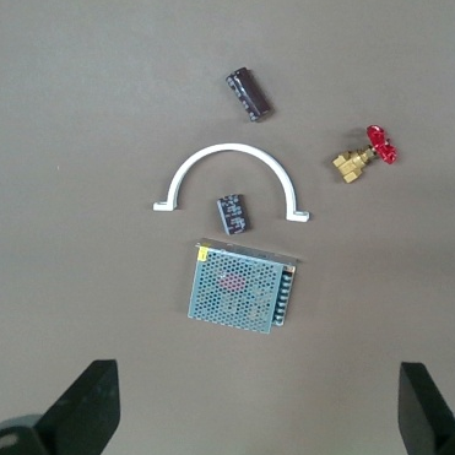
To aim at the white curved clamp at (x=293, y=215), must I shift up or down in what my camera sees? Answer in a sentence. Shift up.
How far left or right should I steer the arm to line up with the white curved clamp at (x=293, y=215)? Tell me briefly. About 1.6 centimetres right.
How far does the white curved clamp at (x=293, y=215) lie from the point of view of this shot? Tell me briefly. Around 60.1 centimetres.
